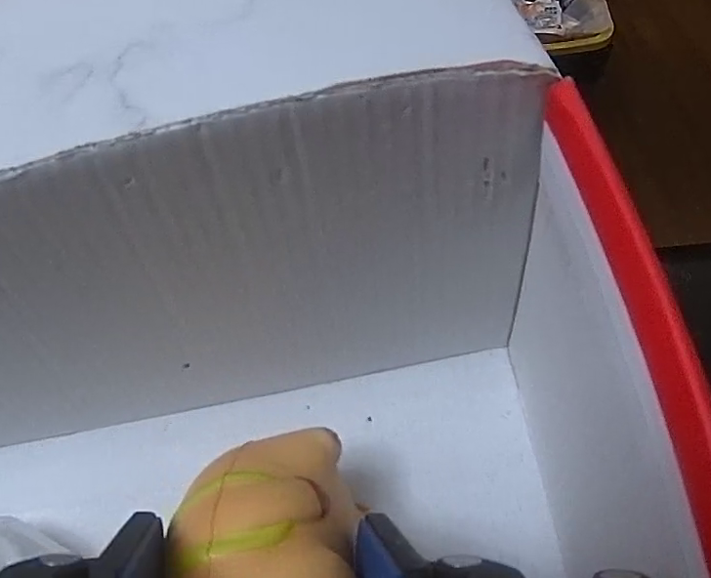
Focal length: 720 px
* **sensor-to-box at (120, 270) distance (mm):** 159
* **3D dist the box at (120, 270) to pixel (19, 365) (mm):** 49
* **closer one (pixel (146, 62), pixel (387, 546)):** pixel (387, 546)
